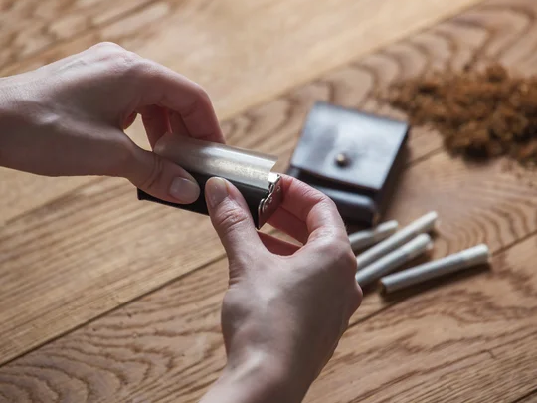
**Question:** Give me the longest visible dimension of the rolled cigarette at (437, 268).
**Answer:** 7.0 centimeters.

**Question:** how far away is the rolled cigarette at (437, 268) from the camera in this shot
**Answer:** 69.8 centimeters.

